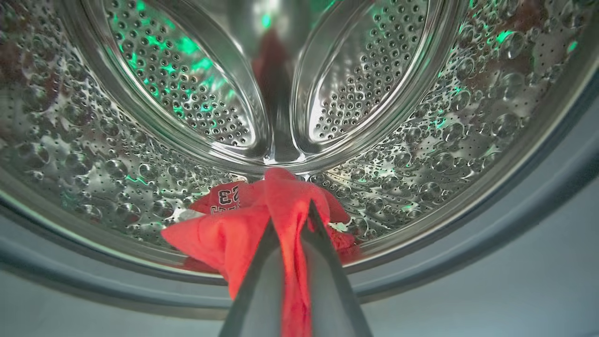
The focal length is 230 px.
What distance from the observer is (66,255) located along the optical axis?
135 mm

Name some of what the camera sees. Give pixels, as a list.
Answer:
- drum [187, 93]
